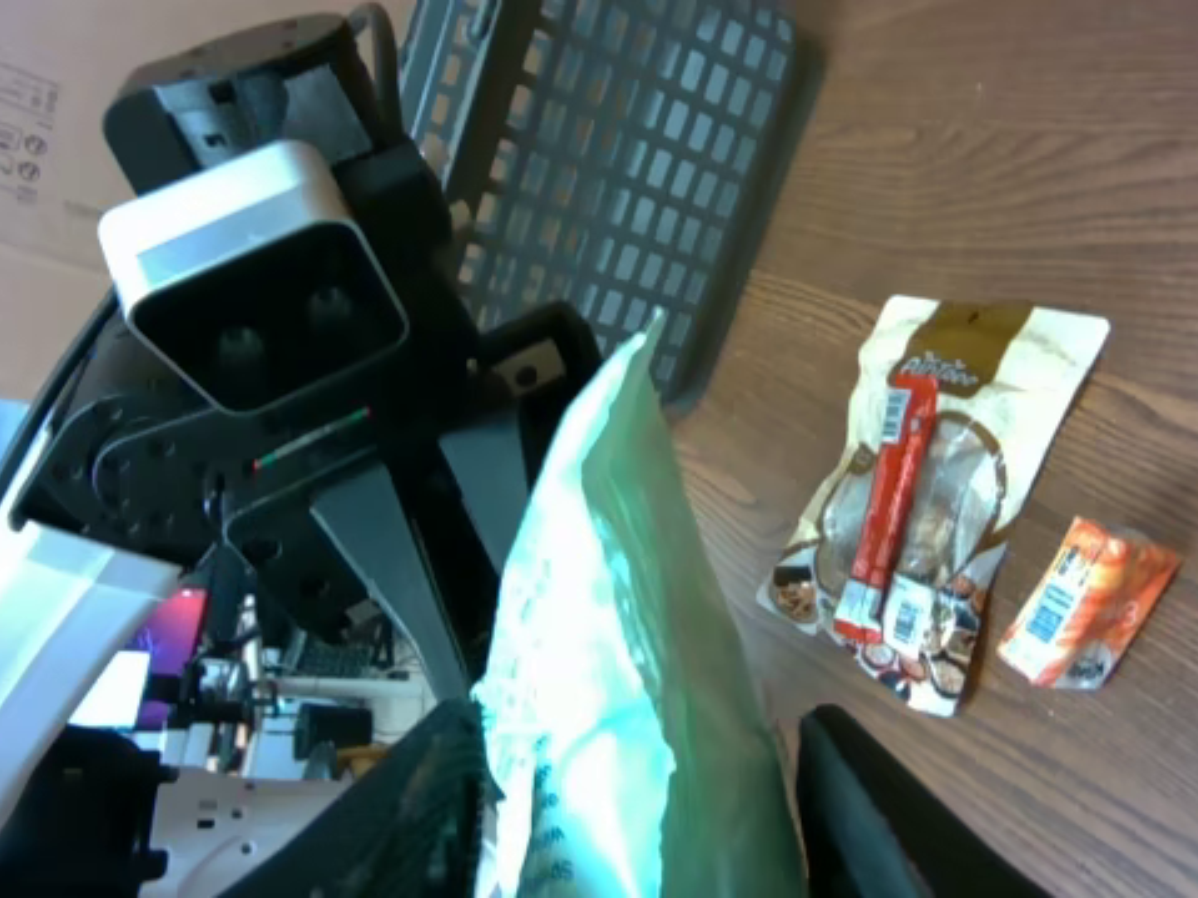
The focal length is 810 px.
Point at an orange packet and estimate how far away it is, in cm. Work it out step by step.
Location: (1086, 609)
Opposite edges: (1040, 685), (1132, 533)
Apparent size = √((1132 - 1040)² + (685 - 533)²) = 178 px
Physical size ≈ 7.6 cm
Depth = focal length · physical size / apparent size = 810 · 7.6 / 178 = 34.6 cm
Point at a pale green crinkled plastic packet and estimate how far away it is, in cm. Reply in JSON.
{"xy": [642, 811], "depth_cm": 7.1}
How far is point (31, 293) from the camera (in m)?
0.734
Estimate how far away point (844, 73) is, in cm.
63.0
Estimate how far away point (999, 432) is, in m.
0.427
